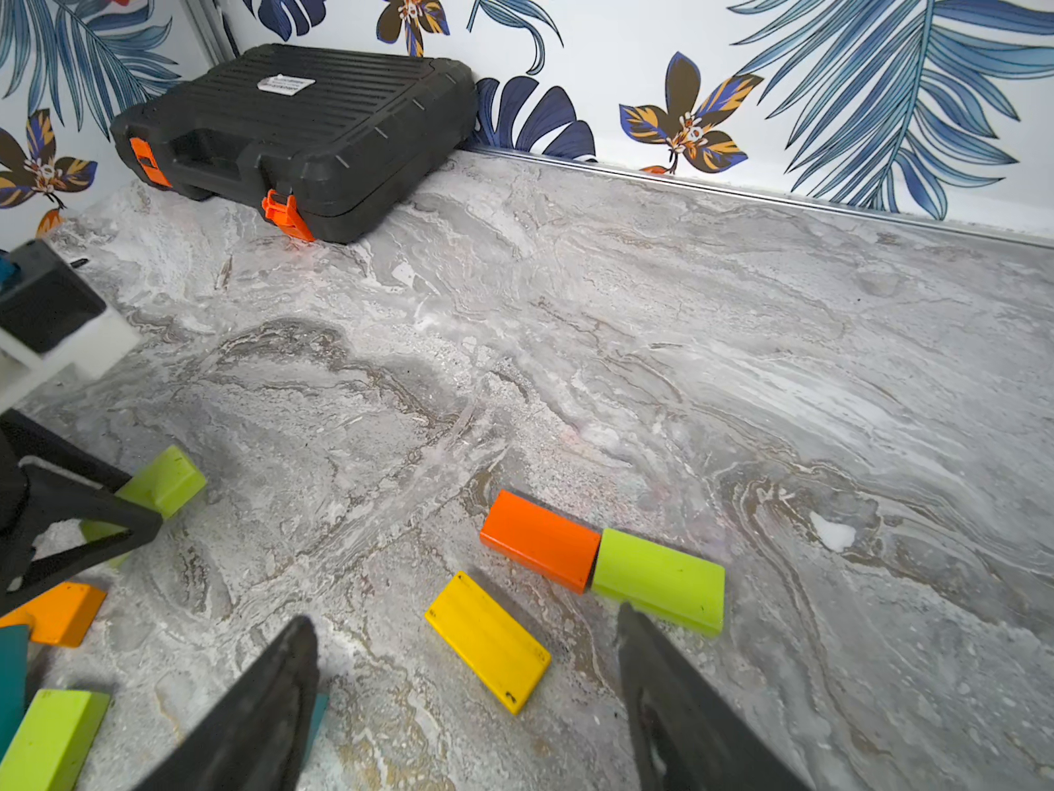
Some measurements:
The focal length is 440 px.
Tell me the width of the orange block at column 539, row 538 in the real world.
Options: 0.054 meters | 0.031 meters | 0.091 meters
Answer:
0.031 meters
How far does the orange block at column 539, row 538 extend at its longest?
Options: 0.042 meters | 0.061 meters
Answer:
0.061 meters
What is the distance between the camera and the yellow block at column 489, row 642?
Options: 0.215 meters | 0.378 meters | 0.122 meters
Answer:
0.215 meters
How far from the yellow block at column 489, row 642 is the orange block at column 539, row 538?
Options: 0.037 meters | 0.055 meters
Answer:
0.055 meters
